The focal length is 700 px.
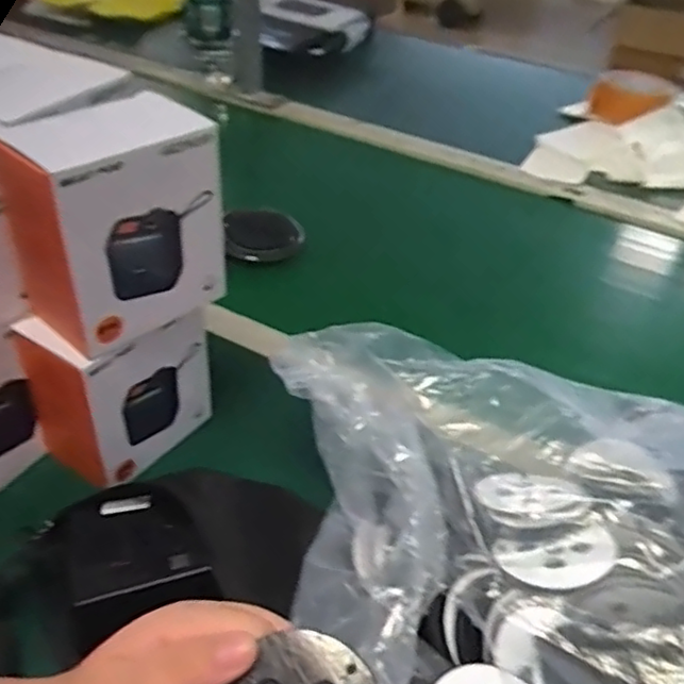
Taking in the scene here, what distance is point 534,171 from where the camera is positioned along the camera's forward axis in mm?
875

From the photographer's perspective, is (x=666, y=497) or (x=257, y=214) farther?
(x=257, y=214)

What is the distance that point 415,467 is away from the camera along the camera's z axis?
35.1 cm

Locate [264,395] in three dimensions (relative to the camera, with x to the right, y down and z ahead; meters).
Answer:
(-0.059, 0.040, 0.527)

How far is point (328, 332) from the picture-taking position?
43.7 centimetres

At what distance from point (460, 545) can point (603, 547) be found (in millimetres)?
73

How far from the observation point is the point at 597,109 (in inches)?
39.60

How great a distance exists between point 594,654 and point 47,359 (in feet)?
1.055

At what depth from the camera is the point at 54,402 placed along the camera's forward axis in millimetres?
418

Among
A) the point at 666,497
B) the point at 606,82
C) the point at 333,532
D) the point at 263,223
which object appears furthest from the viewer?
the point at 606,82

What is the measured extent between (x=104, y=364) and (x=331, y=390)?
0.129m

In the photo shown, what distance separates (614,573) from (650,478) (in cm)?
5.3

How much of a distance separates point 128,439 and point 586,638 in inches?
11.29

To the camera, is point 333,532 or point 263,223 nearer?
point 333,532

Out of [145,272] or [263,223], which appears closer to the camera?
[145,272]

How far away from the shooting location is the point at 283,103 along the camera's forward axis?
106.1 centimetres

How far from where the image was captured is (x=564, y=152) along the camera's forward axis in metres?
0.930

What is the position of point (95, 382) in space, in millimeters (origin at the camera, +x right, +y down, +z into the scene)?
(-140, 23, 395)

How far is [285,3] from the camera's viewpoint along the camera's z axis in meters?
1.192

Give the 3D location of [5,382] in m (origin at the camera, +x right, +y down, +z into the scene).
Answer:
(-0.202, 0.024, 0.417)

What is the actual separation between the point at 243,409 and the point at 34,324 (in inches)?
6.53

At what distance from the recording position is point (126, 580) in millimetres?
338

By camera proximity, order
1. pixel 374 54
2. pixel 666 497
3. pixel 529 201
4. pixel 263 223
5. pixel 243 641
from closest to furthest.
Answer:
pixel 243 641
pixel 666 497
pixel 263 223
pixel 529 201
pixel 374 54
